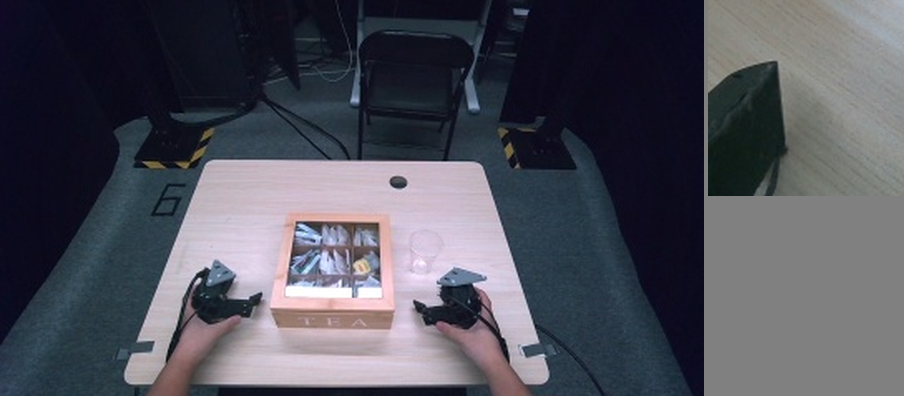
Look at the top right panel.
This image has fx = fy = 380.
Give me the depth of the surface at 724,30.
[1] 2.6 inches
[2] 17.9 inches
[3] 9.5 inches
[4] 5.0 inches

4

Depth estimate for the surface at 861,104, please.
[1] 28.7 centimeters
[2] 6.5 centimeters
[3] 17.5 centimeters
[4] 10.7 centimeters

4

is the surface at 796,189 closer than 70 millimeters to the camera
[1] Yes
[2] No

2

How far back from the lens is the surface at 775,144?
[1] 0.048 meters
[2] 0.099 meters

2

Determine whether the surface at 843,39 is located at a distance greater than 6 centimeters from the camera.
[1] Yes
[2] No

1

